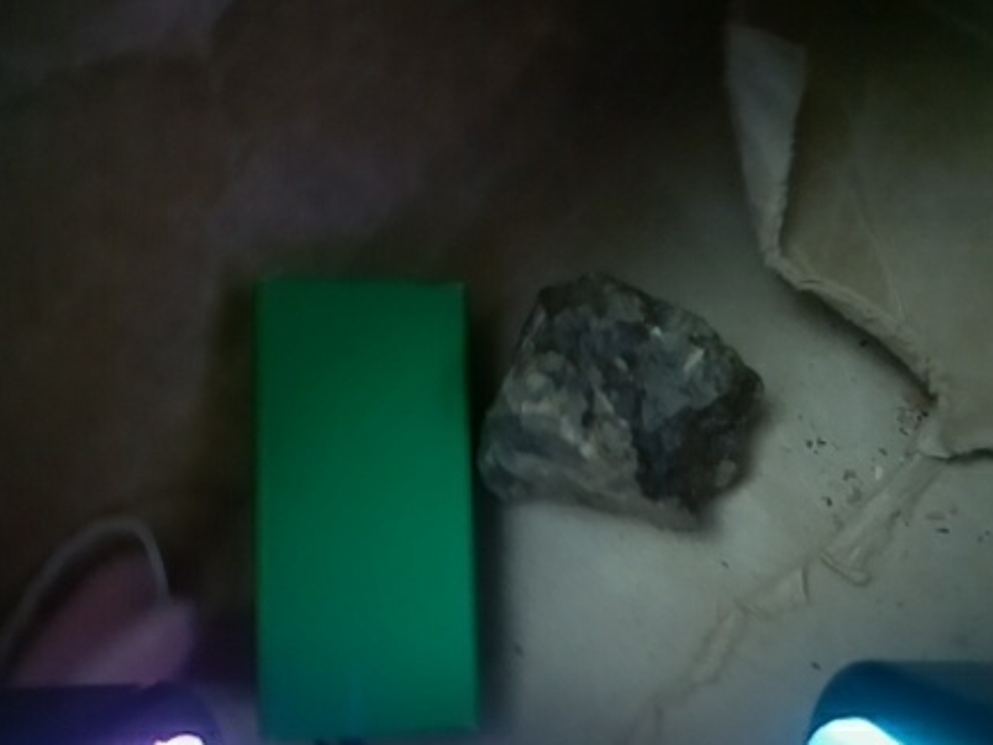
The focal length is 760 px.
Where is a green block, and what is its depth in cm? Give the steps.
Pixel: (368, 507)
Edges: (367, 281), (367, 739)
Apparent span = 739 - 281 = 458 px
Actual span: about 6.0 cm
Distance from the camera = focal length * actual span / apparent span = 760 * 6.0 / 458 = 10.0 cm
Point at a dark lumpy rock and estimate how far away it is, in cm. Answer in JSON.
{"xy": [619, 396], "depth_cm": 8.9}
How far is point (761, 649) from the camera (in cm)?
10.1
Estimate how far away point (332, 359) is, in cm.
10.0
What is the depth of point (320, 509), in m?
0.098
